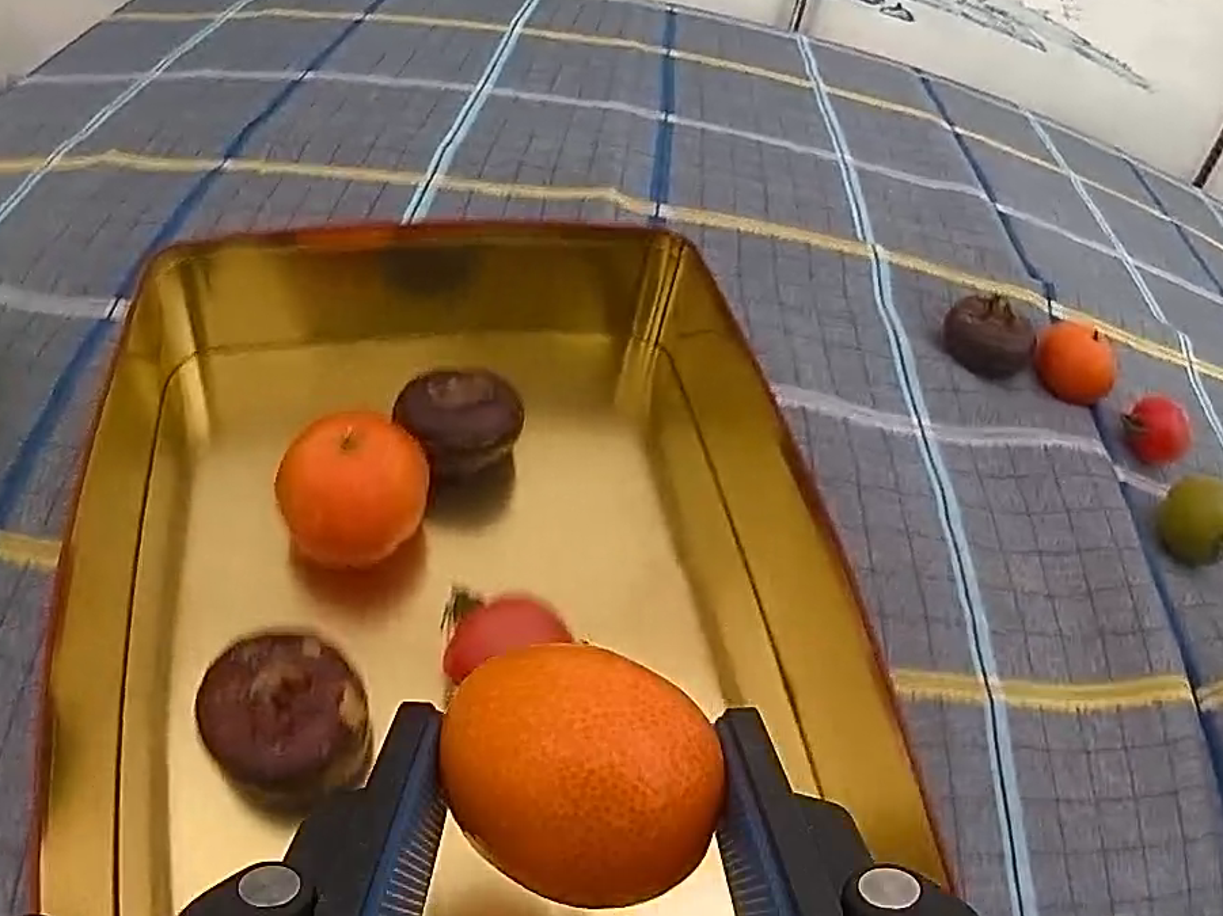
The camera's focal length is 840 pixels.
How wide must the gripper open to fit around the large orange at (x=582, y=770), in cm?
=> 3.7 centimetres.
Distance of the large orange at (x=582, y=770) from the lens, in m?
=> 0.096 metres.
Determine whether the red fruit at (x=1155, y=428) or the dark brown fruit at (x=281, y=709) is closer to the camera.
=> The dark brown fruit.
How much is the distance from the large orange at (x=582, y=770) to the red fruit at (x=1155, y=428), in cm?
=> 32.6 centimetres.
